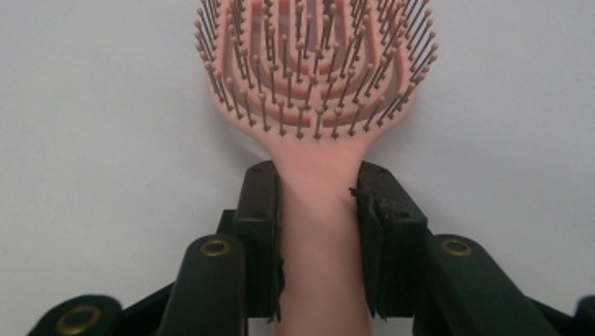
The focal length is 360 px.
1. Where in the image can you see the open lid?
I can't see the open lid here.
